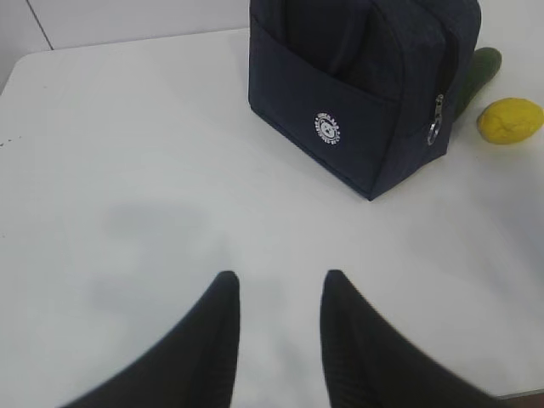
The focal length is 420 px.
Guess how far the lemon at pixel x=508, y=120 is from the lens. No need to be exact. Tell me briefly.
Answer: It's roughly 46 centimetres from the lens.
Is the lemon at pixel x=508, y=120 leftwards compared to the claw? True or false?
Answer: false
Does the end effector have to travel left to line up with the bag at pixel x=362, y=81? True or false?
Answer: false
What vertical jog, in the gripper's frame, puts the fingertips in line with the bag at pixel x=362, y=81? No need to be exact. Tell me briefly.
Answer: Shift 3 centimetres up to line up.
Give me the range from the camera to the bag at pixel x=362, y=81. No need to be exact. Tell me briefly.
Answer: Estimated at 36 centimetres.
